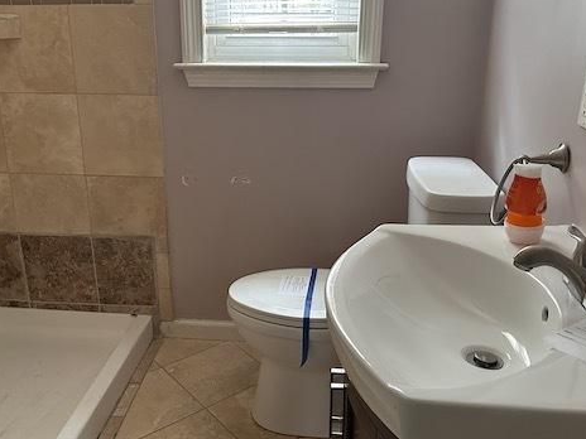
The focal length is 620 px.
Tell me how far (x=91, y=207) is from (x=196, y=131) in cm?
52

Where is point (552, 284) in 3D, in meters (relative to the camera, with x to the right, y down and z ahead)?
(0.44, 0.11, 1.08)

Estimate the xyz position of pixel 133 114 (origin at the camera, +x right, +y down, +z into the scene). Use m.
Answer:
(-0.57, -0.38, 2.19)

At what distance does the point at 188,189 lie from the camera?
7.43ft

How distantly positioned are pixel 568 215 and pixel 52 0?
69.3 inches

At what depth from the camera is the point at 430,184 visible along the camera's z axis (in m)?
1.70

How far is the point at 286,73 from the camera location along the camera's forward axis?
2.08 metres

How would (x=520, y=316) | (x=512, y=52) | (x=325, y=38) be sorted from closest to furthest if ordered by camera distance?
(x=520, y=316) < (x=512, y=52) < (x=325, y=38)

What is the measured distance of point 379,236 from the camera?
1292 millimetres

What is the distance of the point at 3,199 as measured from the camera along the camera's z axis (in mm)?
2347

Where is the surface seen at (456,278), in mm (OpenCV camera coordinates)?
(326, 117, 1262)

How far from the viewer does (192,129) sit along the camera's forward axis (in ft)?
7.18

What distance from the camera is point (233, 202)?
2.26 meters

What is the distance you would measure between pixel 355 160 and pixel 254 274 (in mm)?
531

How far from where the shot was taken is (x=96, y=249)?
93.8 inches

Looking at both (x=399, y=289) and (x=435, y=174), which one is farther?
(x=435, y=174)

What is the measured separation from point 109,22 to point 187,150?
51 cm

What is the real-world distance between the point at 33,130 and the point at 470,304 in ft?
5.66

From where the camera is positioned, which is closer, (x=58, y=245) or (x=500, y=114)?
(x=500, y=114)

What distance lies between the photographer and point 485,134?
202 cm

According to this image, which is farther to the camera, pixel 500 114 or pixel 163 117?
pixel 163 117

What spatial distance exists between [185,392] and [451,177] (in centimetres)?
114

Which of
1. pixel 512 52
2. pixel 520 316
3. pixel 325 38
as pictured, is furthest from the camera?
pixel 325 38
